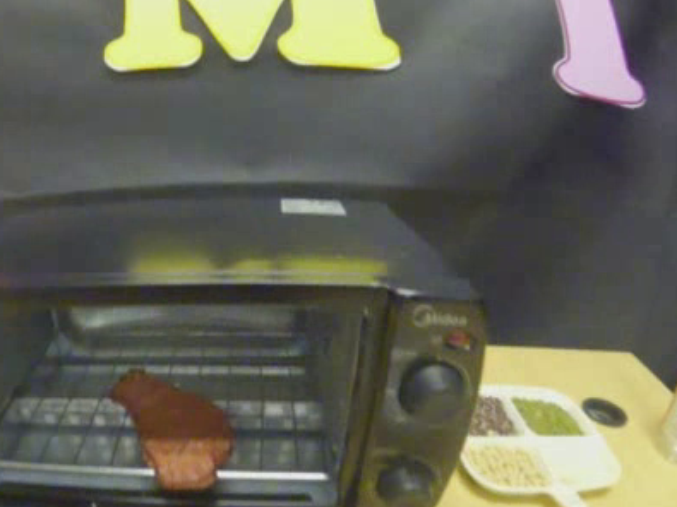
(1) Of the two, the spot at x=215, y=372 and the spot at x=79, y=465, which one is farther back? Answer in a sentence.
Solution: The spot at x=215, y=372 is further away.
(2) What's the range from the camera to the spot at x=247, y=96? Answer in a sentence.
Solution: That's 66.6 cm.
(3) Please verify whether the lens is less than 64 cm from the spot at x=237, y=441.
Solution: yes
(4) Depth order question: does the spot at x=259, y=288 come after the spot at x=480, y=98 going away from the camera?
Solution: no
